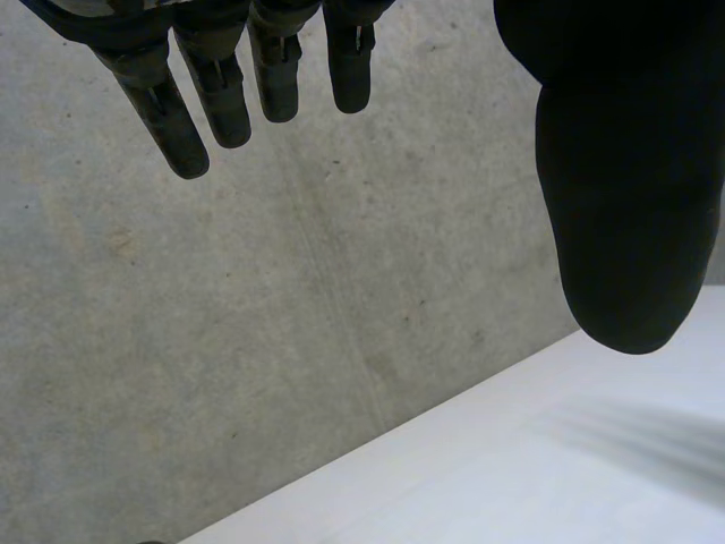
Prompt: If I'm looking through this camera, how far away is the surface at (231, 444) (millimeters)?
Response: It's about 628 mm away.

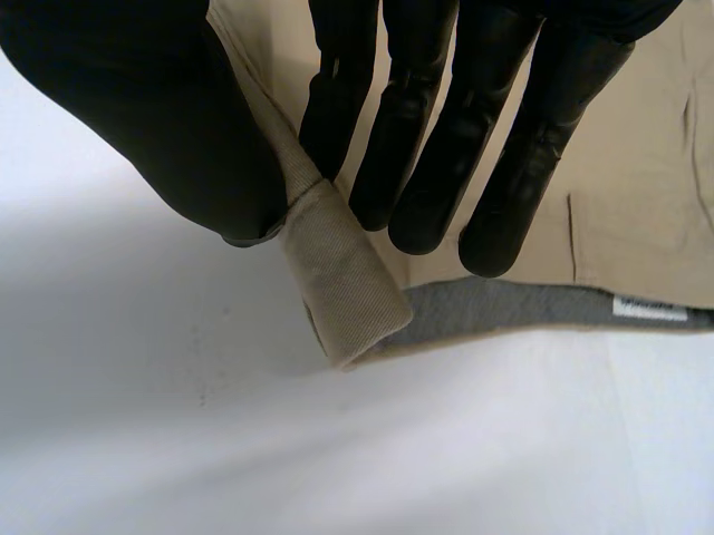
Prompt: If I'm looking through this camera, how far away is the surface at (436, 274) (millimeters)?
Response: It's about 233 mm away.

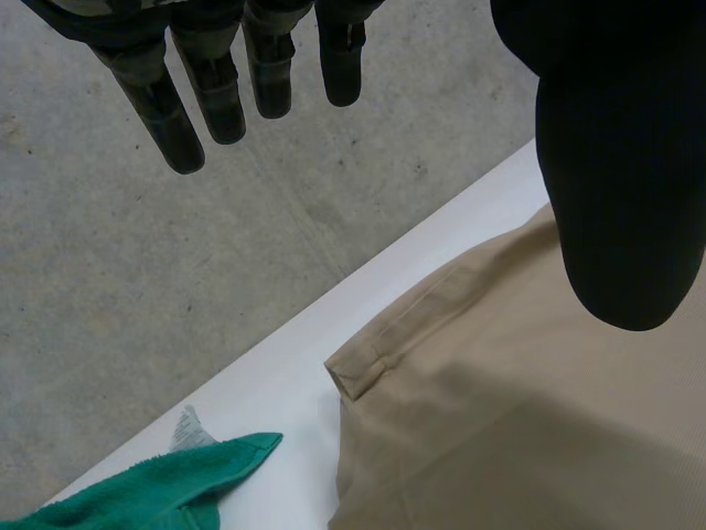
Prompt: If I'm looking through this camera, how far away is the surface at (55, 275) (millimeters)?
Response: It's about 552 mm away.

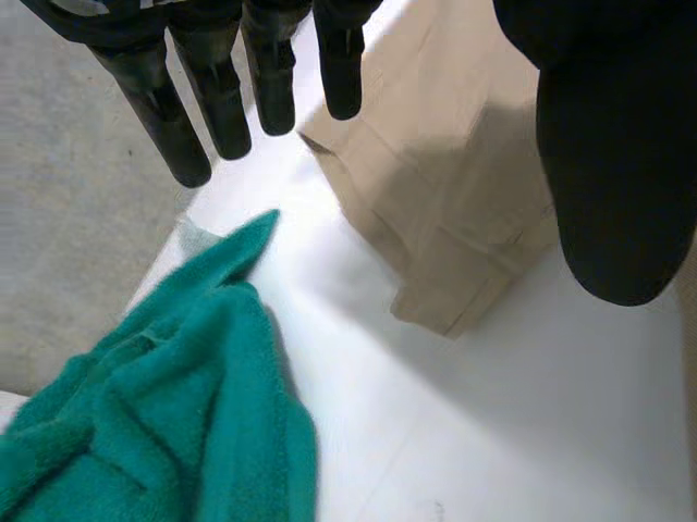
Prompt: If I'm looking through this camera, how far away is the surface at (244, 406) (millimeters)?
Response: It's about 230 mm away.

